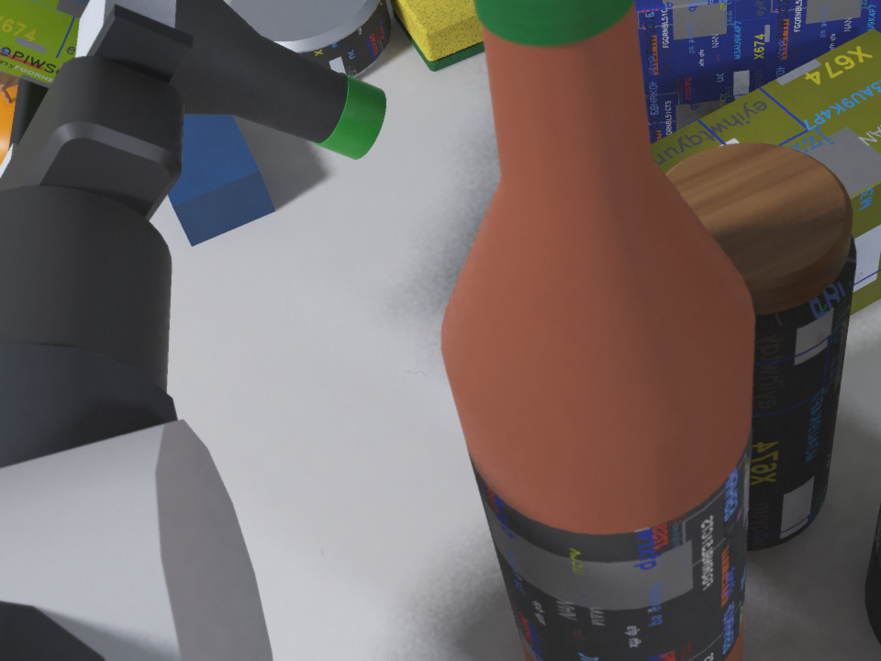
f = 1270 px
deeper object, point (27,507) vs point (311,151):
point (311,151)
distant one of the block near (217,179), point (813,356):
block near (217,179)
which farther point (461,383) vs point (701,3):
point (701,3)
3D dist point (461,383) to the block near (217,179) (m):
0.330
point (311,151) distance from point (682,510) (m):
0.379
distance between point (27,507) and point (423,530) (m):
0.237
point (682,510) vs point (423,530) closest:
point (682,510)
